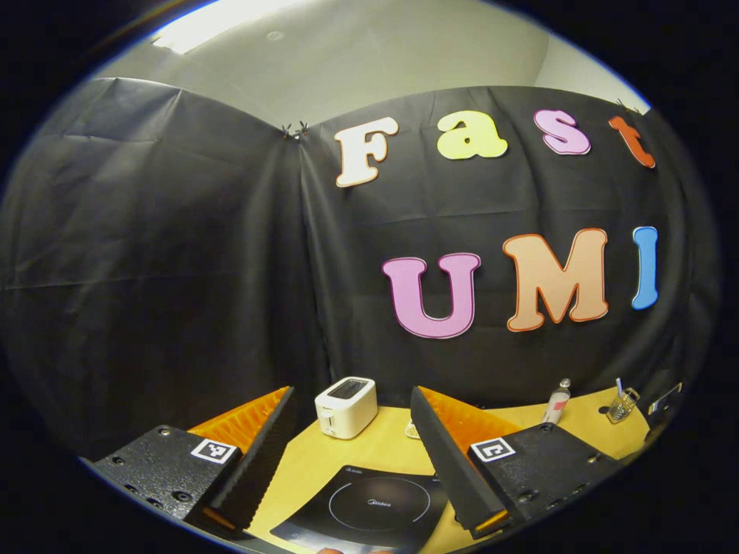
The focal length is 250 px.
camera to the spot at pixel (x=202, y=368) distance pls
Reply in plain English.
Estimated at 491 mm.
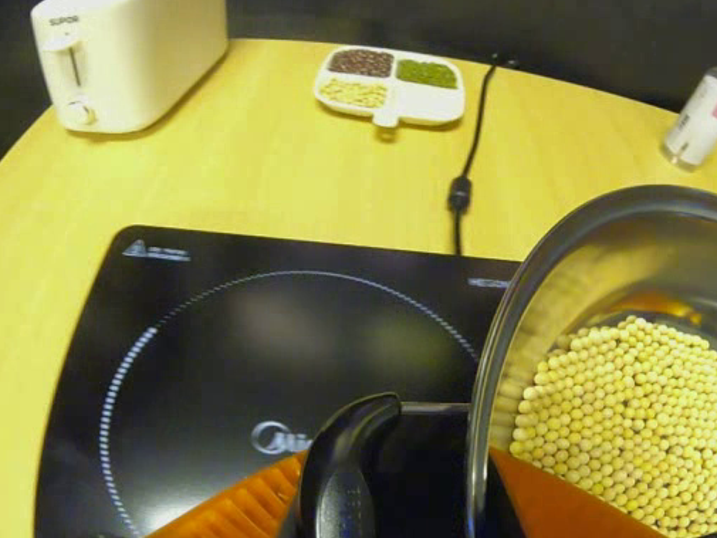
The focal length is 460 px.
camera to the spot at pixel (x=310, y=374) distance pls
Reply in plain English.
Estimated at 204 mm.
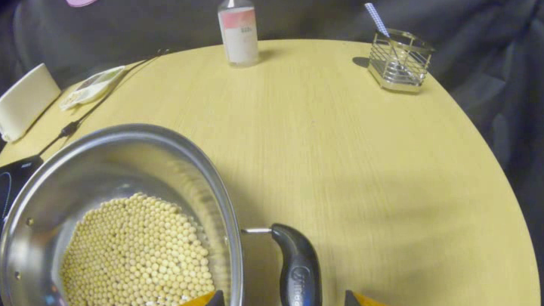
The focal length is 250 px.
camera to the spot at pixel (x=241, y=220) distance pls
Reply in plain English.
Estimated at 205 mm.
